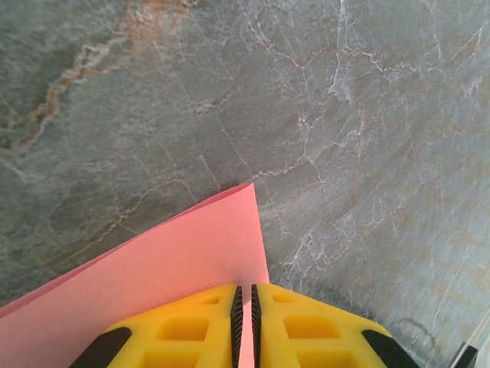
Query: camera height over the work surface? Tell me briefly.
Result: The lens's height over the work surface is 2.5 in.
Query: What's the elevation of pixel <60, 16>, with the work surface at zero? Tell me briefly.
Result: Pixel <60, 16> is 0.0 in above the work surface.
